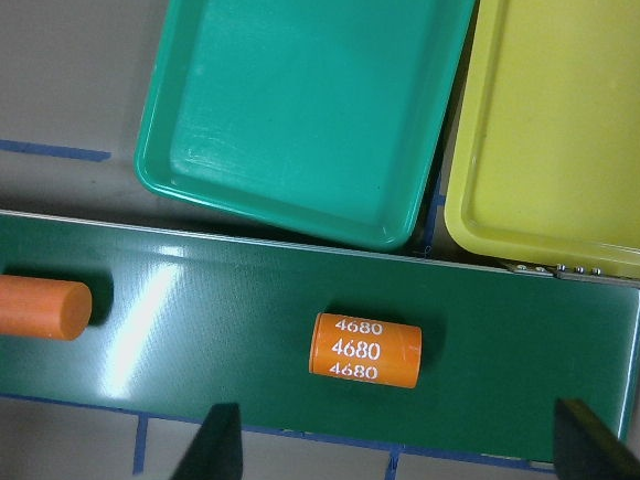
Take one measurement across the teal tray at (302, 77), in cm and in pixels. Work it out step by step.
Actual size ~ 25.0 cm
Edges: (162, 38), (444, 111)
Apparent size = sqrt((444 - 162)**2 + (111 - 38)**2) = 291 px
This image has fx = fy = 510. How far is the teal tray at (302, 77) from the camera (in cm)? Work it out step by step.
Distance = focal length * actual size / apparent size = 510 * 25.0 / 291 = 43.8 cm
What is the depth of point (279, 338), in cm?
41.3
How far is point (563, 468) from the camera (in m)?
0.139
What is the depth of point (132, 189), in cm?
47.7
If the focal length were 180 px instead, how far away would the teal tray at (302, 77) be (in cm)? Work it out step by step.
Distance = focal length * actual size / apparent size = 180 * 25.0 / 291 = 15.5 cm
